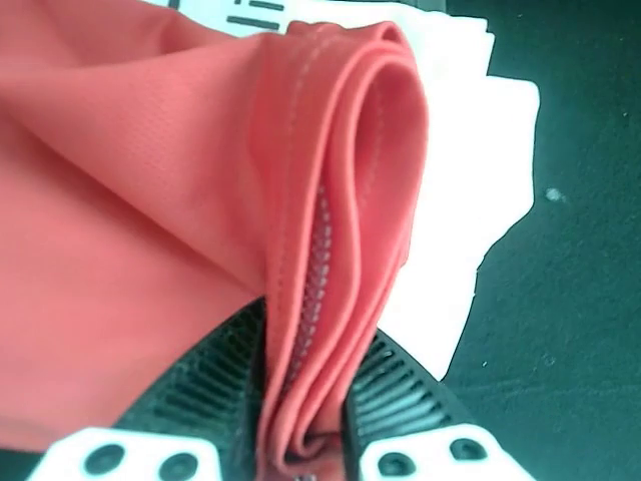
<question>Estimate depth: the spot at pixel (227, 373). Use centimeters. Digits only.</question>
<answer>9.4</answer>
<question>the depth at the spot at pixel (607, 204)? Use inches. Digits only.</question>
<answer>9.1</answer>
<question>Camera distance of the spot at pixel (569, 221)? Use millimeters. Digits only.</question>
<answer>226</answer>
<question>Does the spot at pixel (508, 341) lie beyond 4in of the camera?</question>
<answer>Yes.</answer>
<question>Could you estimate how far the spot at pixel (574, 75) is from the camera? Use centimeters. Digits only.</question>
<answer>22.3</answer>
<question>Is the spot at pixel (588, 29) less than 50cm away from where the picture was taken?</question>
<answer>Yes.</answer>
